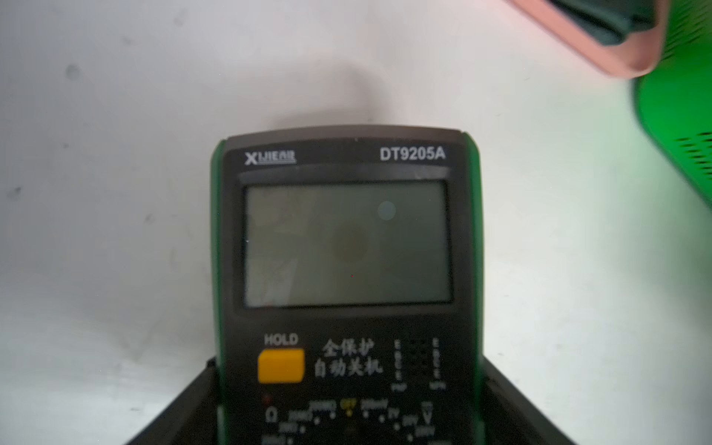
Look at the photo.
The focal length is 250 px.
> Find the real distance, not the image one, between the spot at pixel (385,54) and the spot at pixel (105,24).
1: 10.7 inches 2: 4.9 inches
2
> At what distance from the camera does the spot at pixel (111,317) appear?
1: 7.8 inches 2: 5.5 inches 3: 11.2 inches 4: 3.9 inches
4
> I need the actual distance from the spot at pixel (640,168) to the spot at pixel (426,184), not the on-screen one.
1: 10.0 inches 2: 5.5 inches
1
